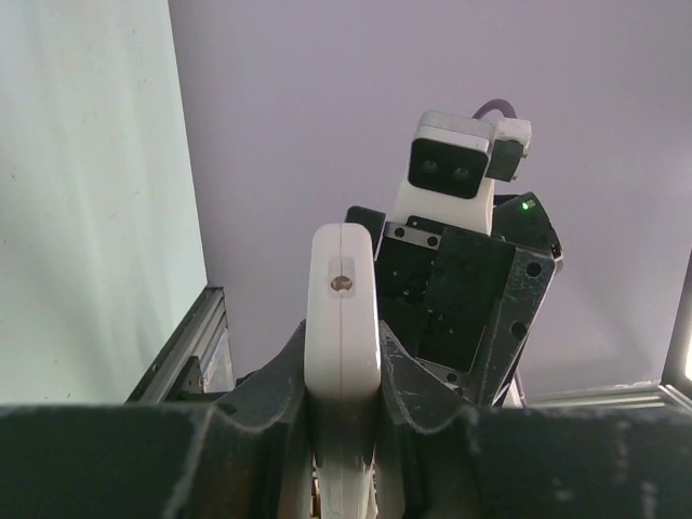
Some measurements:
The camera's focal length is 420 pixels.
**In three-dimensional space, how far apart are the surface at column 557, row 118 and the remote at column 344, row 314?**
72.7 cm

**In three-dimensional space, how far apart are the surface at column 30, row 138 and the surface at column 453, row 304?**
28.9 cm

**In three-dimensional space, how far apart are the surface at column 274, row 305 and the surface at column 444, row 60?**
50.3 cm

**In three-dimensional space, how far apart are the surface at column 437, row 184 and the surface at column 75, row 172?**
27.2 cm

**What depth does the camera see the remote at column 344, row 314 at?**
9.7 cm

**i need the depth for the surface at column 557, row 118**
68.8 cm

